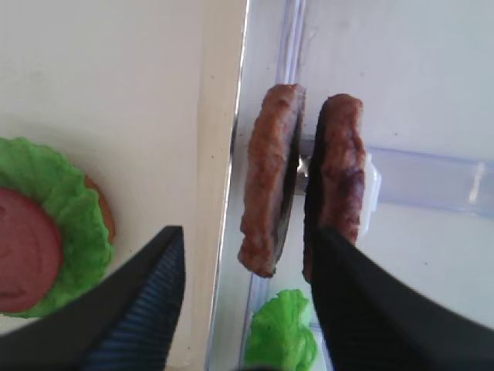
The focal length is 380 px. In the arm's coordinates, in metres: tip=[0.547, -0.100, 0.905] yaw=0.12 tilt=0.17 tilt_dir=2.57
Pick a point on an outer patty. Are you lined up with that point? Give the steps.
Outer patty: pixel (339, 178)
Spot straight below the gripper: (256, 218)
Offset right in the image ≈ 0.030 m
Offset up in the image ≈ 0.018 m
Image right, in the arm's axes = (cos(yaw), sin(yaw)) = (cos(0.12), sin(0.12)) = (0.993, 0.120)
Image up, in the arm's axes = (-sin(yaw), cos(yaw)) = (-0.120, 0.993)
Move = offset right · image right + offset up · image up = 0.030 · (0.993, 0.120) + 0.018 · (-0.120, 0.993) = (0.028, 0.021) m
Target = tip + move = (0.547, -0.100) + (0.028, 0.021) = (0.575, -0.079) m
Distance to move = √(0.028² + 0.021²) = 0.035 m
Lined up (within 0.02 m)? 0.035 ≥ 0.02, so no
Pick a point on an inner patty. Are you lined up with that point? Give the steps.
Inner patty: pixel (270, 181)
Spot straight below the gripper: (256, 218)
Offset right in the image ≈ 0.005 m
Offset up in the image ≈ 0.016 m
Image right, in the arm's axes = (cos(yaw), sin(yaw)) = (cos(0.12), sin(0.12)) = (0.993, 0.120)
Image up, in the arm's axes = (-sin(yaw), cos(yaw)) = (-0.120, 0.993)
Move = offset right · image right + offset up · image up = 0.005 · (0.993, 0.120) + 0.016 · (-0.120, 0.993) = (0.003, 0.016) m
Target = tip + move = (0.547, -0.100) + (0.003, 0.016) = (0.550, -0.084) m
Distance to move = √(0.003² + 0.016²) = 0.016 m
Lined up (within 0.02 m)? 0.016 < 0.02, so yes
